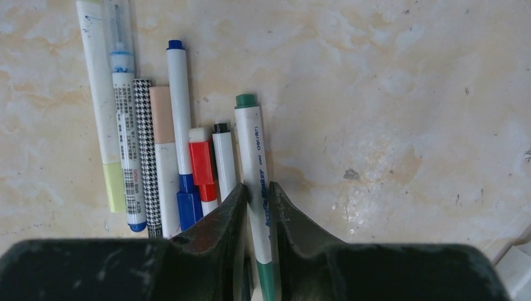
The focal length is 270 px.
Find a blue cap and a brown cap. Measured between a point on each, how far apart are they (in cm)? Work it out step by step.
Blue cap: pixel (174, 43), depth ≈ 14.0 cm
Brown cap: pixel (159, 92), depth ≈ 14.5 cm
Gap across the image ≈ 2.6 cm
Depth gap = 14.5 - 14.0 = 0.5 cm
Distance = sqrt(gap across the image^2 + depth gap^2) = sqrt(2.6^2 + 0.5^2) = 2.6 cm
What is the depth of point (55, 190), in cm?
17.6
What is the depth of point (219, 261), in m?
0.065
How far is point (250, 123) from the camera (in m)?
0.142
